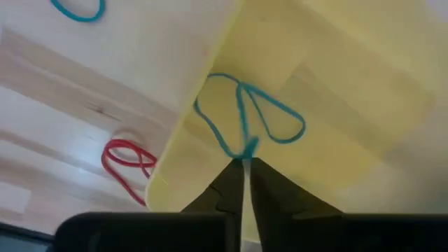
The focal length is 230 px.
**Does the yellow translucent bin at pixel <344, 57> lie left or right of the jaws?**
right

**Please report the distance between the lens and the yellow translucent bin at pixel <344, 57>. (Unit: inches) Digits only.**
5.7

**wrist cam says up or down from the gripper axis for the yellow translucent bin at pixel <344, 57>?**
up

